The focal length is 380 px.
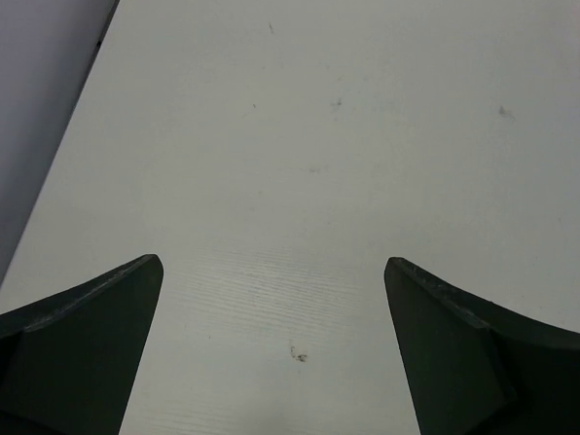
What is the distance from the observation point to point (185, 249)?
1.203 feet

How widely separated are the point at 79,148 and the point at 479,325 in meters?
0.427

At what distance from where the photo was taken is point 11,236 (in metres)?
0.381

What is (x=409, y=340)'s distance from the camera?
12.1 centimetres

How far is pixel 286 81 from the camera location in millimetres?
435

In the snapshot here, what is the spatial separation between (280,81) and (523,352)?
1.362ft

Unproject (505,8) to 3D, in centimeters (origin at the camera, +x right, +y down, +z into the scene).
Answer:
(27.5, -26.7, 48.4)

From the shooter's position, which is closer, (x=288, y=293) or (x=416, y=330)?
(x=416, y=330)

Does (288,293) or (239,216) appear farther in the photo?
(239,216)

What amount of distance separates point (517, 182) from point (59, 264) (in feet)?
1.543

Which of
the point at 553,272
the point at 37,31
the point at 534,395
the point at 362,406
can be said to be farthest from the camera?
the point at 37,31

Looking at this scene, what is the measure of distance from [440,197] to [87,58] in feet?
1.462

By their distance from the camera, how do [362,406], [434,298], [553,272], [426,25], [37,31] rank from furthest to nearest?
[426,25], [37,31], [553,272], [362,406], [434,298]

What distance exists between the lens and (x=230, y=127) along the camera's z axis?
41.3cm

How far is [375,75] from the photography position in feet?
1.450

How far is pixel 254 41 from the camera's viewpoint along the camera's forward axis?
0.454 metres

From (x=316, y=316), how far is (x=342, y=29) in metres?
0.342

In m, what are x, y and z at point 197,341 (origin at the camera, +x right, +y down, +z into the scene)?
(-0.084, 0.111, 0.340)

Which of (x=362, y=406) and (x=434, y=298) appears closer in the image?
(x=434, y=298)

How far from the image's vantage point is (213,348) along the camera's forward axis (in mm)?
338

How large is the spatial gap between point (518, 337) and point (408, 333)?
0.056 m

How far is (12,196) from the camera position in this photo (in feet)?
1.275

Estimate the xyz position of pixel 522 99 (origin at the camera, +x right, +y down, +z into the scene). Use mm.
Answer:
(268, -136, 437)
